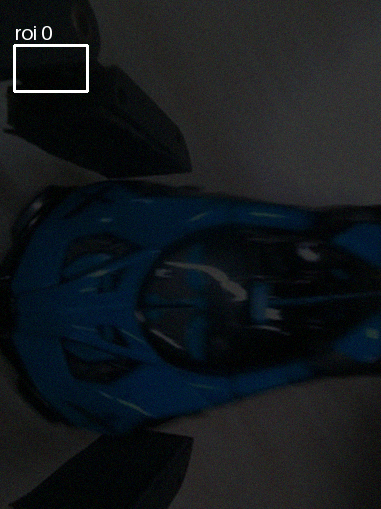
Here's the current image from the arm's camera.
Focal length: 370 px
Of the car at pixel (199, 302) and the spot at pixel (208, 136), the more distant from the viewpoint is the spot at pixel (208, 136).
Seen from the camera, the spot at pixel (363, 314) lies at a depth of 134 millimetres.
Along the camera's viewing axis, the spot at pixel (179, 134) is 88 millimetres out.
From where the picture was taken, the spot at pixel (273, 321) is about 115 millimetres away.
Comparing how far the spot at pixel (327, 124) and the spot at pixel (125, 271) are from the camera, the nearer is the spot at pixel (125, 271).
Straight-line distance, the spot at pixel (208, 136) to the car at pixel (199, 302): 66 millimetres.
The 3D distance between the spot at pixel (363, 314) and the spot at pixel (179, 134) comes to 95 millimetres.
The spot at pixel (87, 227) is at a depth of 95 millimetres.
